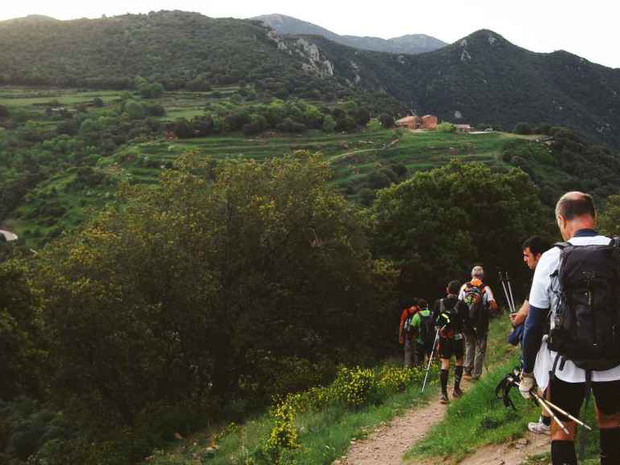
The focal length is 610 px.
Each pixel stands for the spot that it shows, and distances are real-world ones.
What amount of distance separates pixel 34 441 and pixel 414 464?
22.4 m

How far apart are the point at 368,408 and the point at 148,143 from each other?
200 feet

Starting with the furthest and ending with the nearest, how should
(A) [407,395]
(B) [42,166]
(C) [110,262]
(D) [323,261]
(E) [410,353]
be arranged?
(B) [42,166] > (D) [323,261] > (C) [110,262] > (E) [410,353] > (A) [407,395]

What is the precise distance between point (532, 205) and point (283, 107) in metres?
48.6

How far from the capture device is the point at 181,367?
18190 millimetres

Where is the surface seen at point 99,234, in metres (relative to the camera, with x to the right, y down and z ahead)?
(-6.38, 0.06, 18.70)

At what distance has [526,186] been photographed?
35.4 m

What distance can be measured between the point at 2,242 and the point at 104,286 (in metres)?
33.7

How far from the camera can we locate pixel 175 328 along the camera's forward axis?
18355mm

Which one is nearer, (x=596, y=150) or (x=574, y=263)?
(x=574, y=263)

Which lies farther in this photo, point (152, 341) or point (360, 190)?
point (360, 190)

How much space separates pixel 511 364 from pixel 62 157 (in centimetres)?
6698

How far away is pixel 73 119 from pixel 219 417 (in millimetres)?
72628

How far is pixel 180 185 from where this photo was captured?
22009 mm

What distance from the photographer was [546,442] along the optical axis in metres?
6.22

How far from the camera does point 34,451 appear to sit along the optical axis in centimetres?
2432

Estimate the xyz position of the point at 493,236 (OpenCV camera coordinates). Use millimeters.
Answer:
(9951, 195, 32458)

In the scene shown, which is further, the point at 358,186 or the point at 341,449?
the point at 358,186

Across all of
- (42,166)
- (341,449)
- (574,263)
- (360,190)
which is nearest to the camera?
(574,263)

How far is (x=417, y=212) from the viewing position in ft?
98.9

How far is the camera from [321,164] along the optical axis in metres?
23.7

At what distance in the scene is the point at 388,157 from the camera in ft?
217

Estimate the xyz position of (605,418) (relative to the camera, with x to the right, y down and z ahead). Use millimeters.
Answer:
(1950, 1230, 3930)
